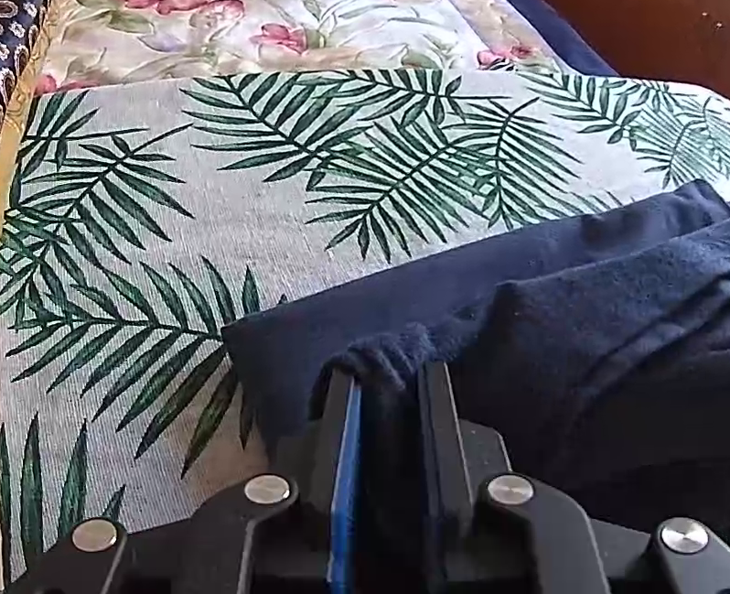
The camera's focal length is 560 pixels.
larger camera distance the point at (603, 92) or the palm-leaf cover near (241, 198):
The point at (603, 92)
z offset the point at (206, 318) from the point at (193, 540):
4.5 in
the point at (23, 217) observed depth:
7.5 in
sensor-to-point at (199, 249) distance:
7.8 in
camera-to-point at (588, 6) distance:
57.4 in
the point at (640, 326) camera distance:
5.3 in
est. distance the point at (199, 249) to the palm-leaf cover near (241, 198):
1.2 in
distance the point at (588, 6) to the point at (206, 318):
67.3 in
